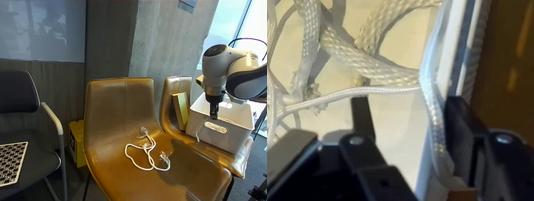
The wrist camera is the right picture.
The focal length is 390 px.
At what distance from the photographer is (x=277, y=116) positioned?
374 millimetres

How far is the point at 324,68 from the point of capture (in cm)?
35.7

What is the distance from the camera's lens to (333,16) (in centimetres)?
34.7

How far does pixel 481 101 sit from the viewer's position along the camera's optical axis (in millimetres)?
317

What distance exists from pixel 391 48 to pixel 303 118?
0.379ft

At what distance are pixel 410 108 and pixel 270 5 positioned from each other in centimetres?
17.2

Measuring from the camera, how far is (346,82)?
0.351m

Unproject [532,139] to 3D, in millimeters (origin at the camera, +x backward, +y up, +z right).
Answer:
(-306, -29, 96)

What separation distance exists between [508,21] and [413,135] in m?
0.116

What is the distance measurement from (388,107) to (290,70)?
110mm

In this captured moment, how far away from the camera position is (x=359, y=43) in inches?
13.18

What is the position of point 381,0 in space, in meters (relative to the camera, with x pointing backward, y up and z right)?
(-0.327, 0.085, -0.016)

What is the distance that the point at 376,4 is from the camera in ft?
1.083

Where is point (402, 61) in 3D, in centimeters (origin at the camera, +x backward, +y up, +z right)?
(-32.8, 3.3, 0.1)

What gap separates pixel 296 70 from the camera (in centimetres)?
36.7

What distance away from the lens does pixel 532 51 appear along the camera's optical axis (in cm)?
30.1

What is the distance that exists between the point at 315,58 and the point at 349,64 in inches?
1.53
